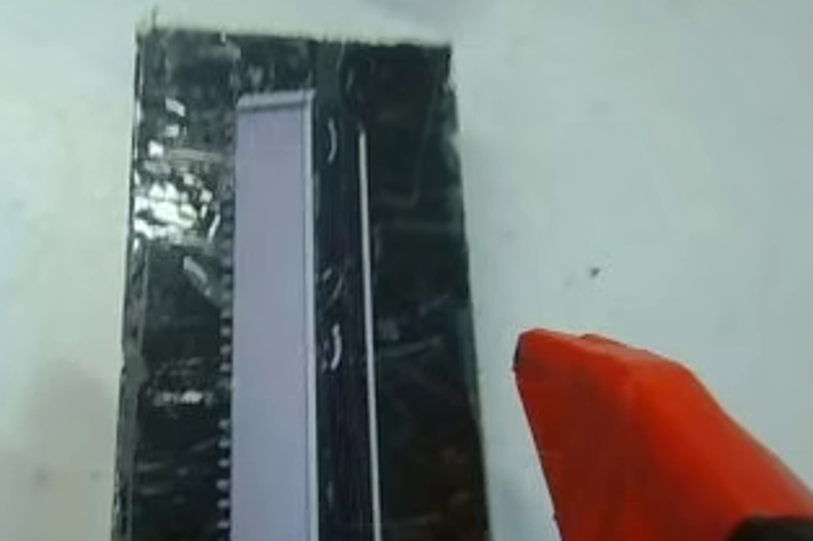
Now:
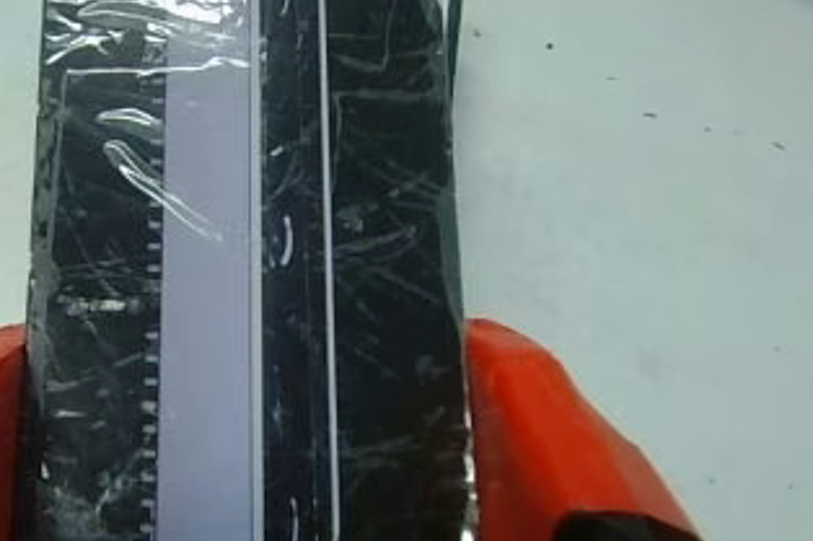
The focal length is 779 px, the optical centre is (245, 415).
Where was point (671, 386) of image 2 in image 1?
[703, 63]
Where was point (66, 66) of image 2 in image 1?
moved
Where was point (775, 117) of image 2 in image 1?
out of view
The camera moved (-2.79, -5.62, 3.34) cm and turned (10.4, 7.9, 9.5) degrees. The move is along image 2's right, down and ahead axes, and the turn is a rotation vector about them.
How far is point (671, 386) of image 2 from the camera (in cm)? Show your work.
In image 1: (703, 63)
Lens distortion: small
With the camera's turn undone = (703, 63) rotated by (-10.4, -7.9, -9.5) degrees = (501, 185)
Parallax in y = 185 - 386 = -201 px
Pixels from centre = 185 - 415 = -230 px
Depth = (focal length * move down - pixels from centre * move ahead) / parallax = (779 * (-5.62) - (-230) * 3.34) / (-201) = (-4377.98 - (-768.2)) / (-201) = -3609.78 / (-201) = 18.0 cm
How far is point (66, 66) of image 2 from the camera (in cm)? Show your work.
In image 1: it moved, so can't triangulate
Depth ~ 12.3 cm
